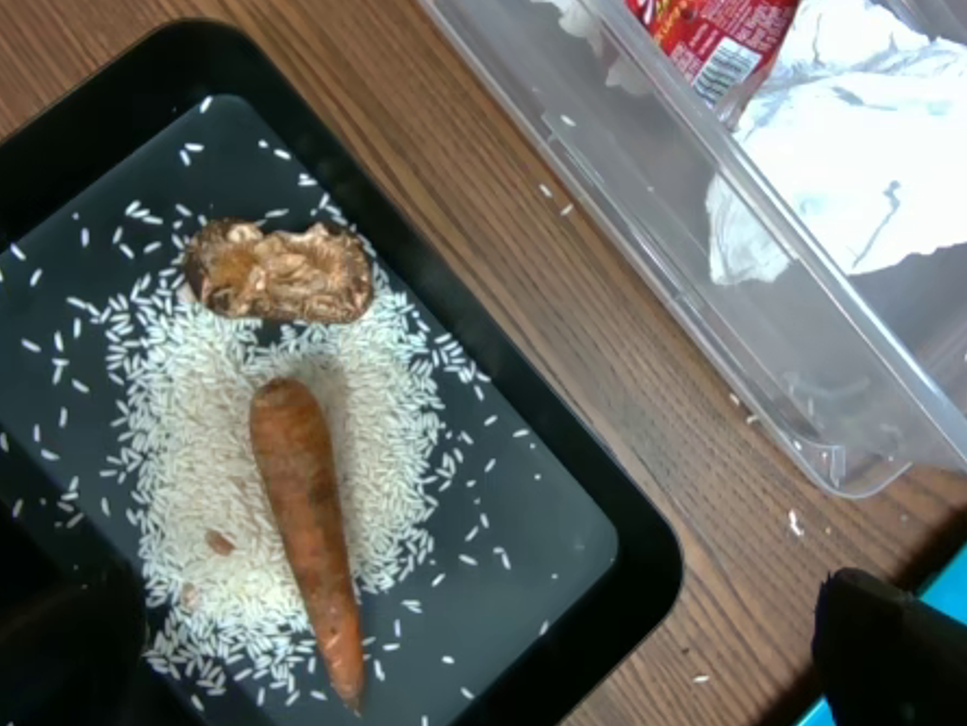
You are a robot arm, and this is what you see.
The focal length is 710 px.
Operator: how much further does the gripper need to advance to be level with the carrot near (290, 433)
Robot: 133 millimeters
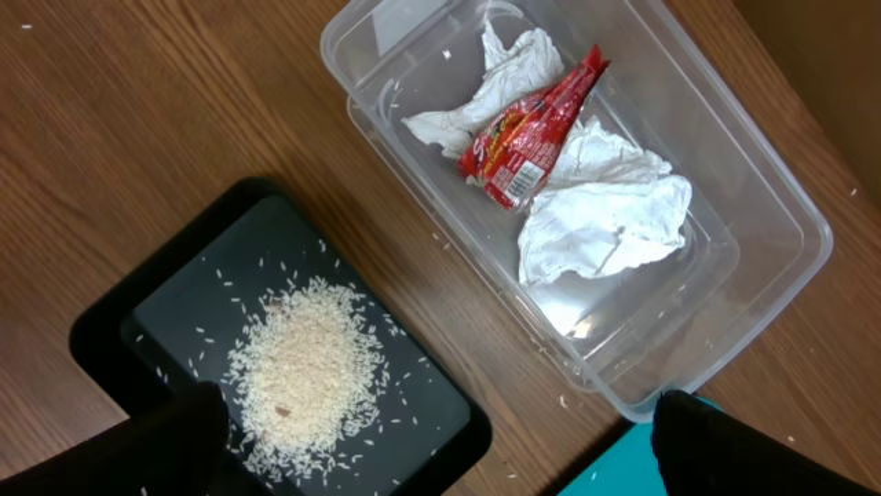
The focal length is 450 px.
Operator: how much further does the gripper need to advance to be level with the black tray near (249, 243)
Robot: 245 millimeters
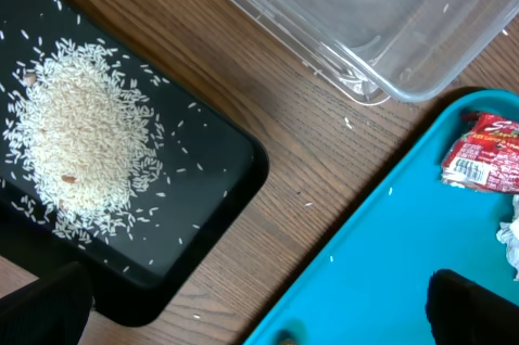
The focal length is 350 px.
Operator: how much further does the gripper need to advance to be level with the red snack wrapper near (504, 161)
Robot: 178 millimeters
